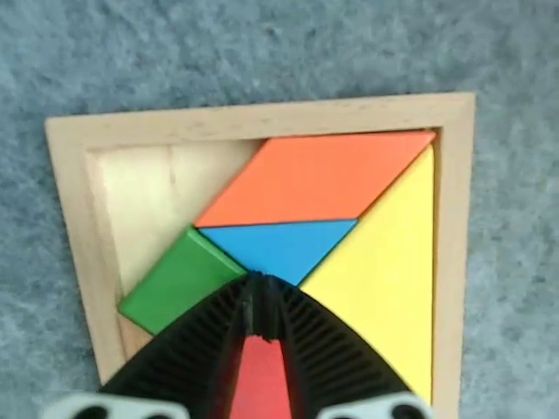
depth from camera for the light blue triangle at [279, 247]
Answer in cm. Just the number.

12.0

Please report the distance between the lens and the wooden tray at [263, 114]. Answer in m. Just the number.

0.110

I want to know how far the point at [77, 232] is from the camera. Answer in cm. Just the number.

11.6

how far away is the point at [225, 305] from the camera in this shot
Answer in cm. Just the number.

10.6

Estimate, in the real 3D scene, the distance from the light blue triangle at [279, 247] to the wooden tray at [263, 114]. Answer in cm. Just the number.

4.0

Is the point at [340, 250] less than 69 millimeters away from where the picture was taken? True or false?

false

